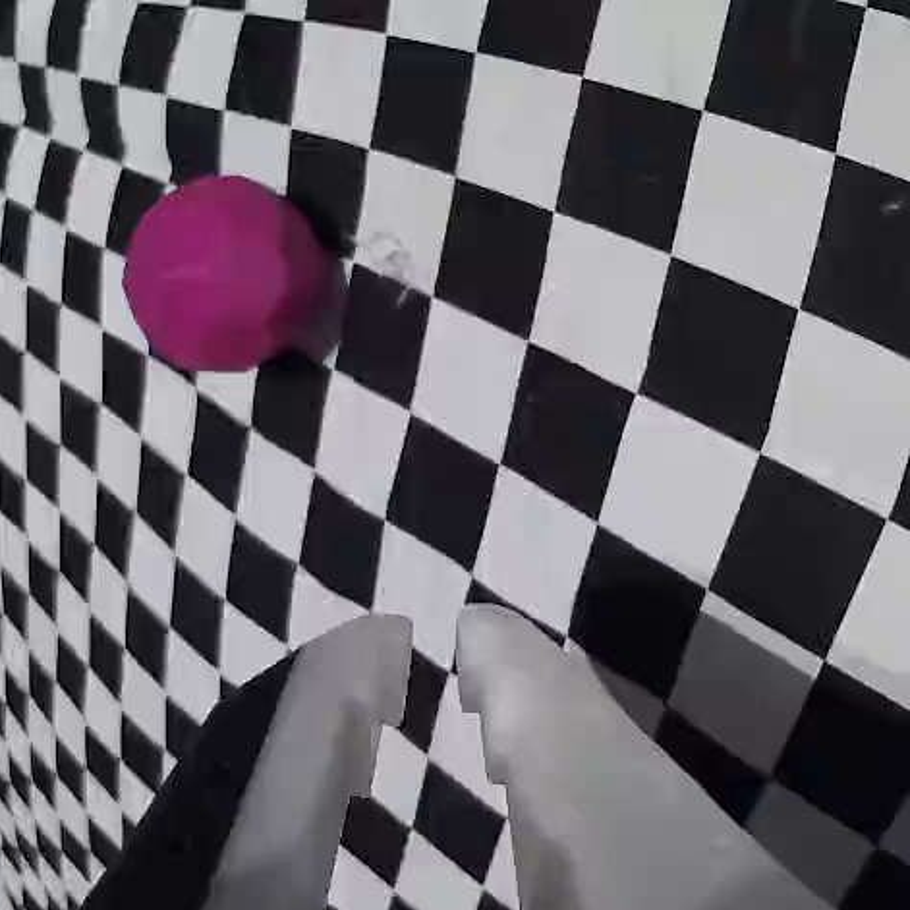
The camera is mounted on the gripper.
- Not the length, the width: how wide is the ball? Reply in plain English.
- I'd estimate 0.033m.
